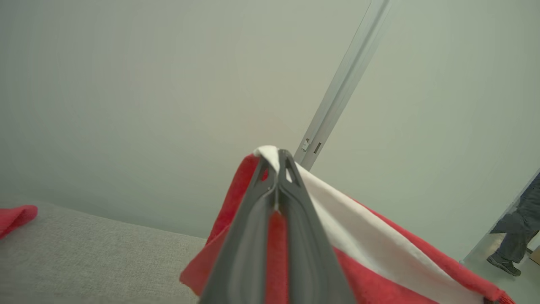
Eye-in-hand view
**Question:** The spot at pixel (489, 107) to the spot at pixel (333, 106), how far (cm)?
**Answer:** 55.7 cm

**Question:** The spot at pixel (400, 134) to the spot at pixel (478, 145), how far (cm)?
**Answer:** 33.9 cm

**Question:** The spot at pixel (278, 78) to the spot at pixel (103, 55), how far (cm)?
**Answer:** 37.4 cm

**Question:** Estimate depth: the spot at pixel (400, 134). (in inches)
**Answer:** 24.4 in

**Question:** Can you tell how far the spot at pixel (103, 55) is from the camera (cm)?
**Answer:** 41.3 cm

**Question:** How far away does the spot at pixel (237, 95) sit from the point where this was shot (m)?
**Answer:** 0.490 m

